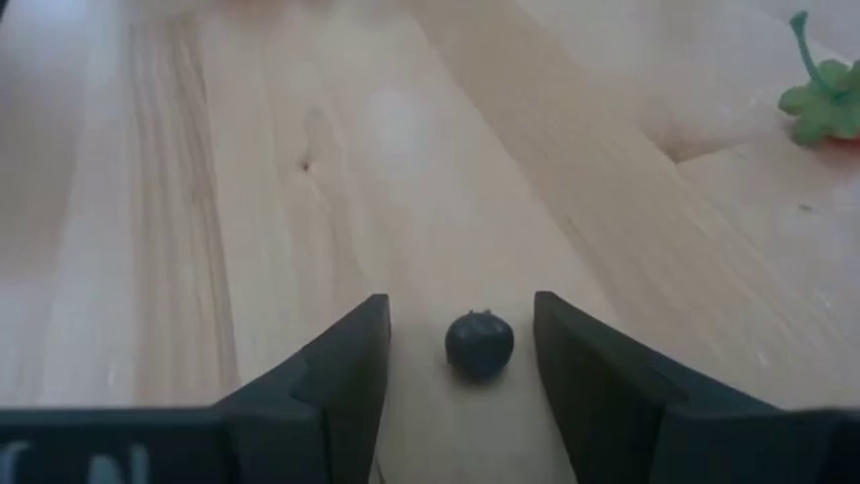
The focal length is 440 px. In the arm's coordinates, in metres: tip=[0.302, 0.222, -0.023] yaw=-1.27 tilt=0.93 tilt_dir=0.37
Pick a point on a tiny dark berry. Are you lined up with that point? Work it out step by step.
Tiny dark berry: at (480, 344)
Spot straight below the gripper: (470, 315)
Gap right in the image ~ 0.001 m
Gap up in the image ~ -0.014 m
Image right, in the arm's axes = (cos(yaw), sin(yaw)) = (cos(-1.27), sin(-1.27)) = (0.296, -0.955)
Image up, in the arm's axes = (-sin(yaw), cos(yaw)) = (0.955, 0.296)
Move = gap right * image right + gap up * image up = 0.001 * (0.296, -0.955) + (-0.014) * (0.955, 0.296) = (-0.013, -0.005) m
Target = tip + move = (0.302, 0.222) + (-0.013, -0.005) = (0.289, 0.217) m
Distance to move = sqrt((-0.013)**2 + (-0.005)**2) = 0.014 m
Lined up (within 0.02 m)? 0.014 < 0.02, so yes
